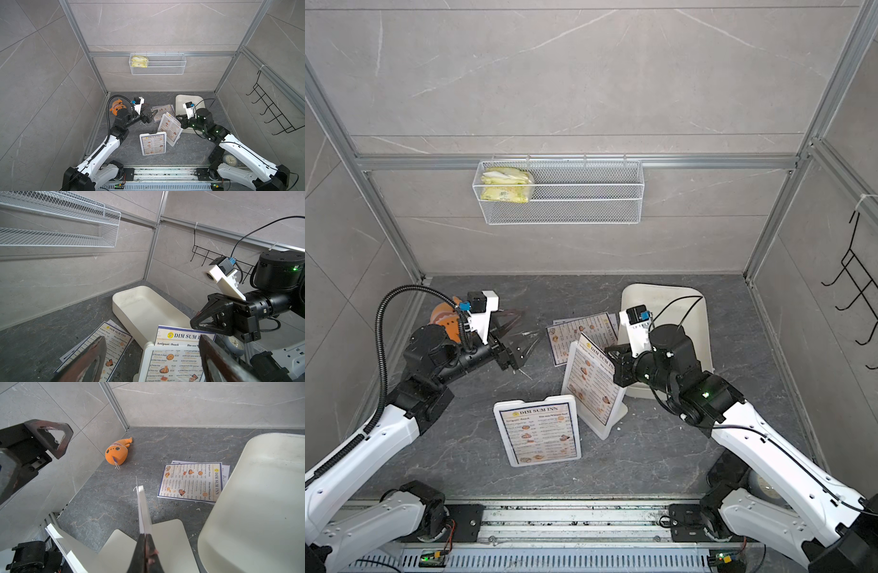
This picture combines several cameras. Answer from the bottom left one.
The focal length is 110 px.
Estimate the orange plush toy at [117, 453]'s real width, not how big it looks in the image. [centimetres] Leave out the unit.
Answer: 9.3
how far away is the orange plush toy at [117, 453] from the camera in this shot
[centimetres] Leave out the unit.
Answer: 52.3
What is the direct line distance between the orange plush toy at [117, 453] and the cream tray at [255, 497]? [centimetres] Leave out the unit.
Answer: 52.1
